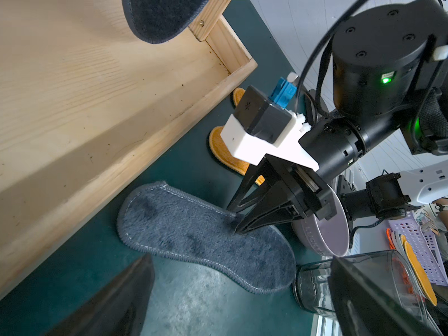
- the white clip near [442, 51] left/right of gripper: Right.
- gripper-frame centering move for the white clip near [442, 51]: 0.139 meters right, 0.093 meters up.
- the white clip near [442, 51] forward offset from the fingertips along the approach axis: 0.086 meters.
